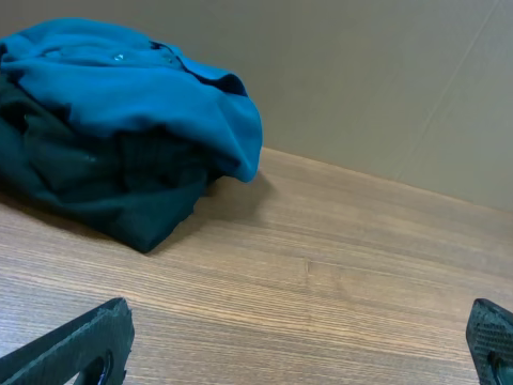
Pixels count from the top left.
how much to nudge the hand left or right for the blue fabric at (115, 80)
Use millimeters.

174 mm left

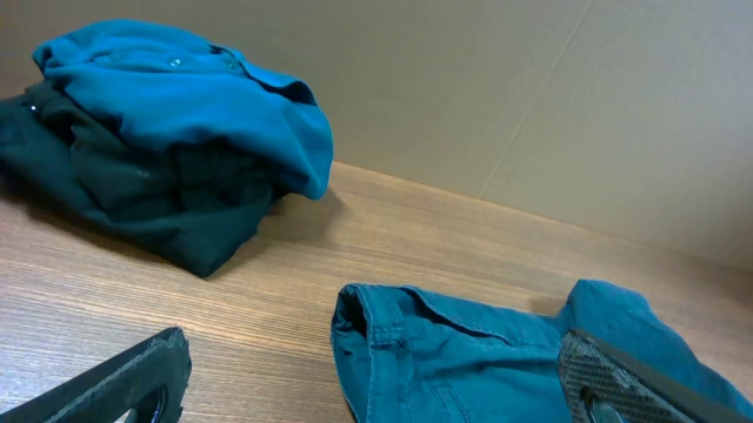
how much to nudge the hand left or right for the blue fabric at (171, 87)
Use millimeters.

174 mm left

